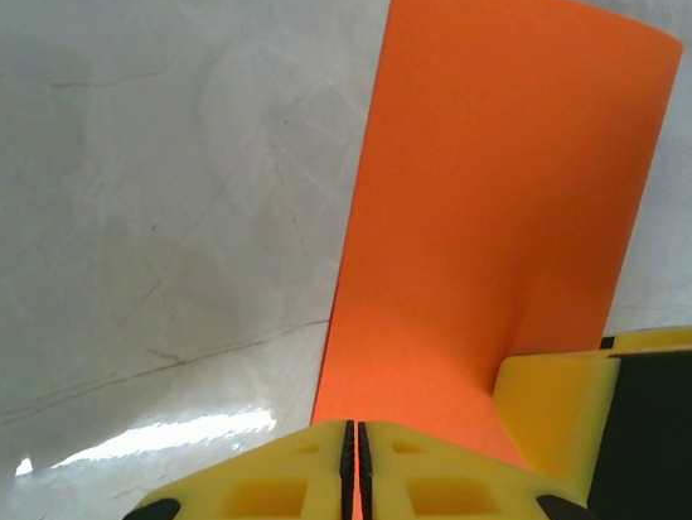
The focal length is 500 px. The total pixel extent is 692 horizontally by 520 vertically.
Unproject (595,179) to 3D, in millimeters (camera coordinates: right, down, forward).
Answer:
(69, -22, 134)

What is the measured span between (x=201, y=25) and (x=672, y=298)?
240 mm

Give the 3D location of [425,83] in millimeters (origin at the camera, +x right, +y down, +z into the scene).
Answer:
(19, -41, 116)

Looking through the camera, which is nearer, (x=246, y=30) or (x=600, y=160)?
(x=246, y=30)

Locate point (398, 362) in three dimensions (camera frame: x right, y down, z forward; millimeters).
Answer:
(14, 27, 128)

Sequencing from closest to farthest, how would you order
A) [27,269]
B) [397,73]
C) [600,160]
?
[27,269]
[397,73]
[600,160]

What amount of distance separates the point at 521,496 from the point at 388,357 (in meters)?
0.066

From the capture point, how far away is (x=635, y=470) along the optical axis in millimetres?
91

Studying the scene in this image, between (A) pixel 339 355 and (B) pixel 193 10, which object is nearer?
(B) pixel 193 10

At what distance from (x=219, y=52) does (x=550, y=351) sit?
117mm

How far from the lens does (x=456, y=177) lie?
0.124 metres

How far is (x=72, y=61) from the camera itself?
0.078 m

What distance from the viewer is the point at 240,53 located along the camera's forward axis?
0.093m

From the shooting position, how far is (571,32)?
12.5 centimetres

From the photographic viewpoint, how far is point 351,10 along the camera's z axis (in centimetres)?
10.3

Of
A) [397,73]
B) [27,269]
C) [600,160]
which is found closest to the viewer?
[27,269]

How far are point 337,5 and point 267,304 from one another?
6.4 cm

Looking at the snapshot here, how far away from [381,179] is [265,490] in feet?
0.237

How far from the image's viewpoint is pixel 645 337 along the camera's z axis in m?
0.164

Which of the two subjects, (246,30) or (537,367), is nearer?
(246,30)

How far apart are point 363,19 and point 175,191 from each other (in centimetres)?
5.4

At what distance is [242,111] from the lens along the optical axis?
0.095 m

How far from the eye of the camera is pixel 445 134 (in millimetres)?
120
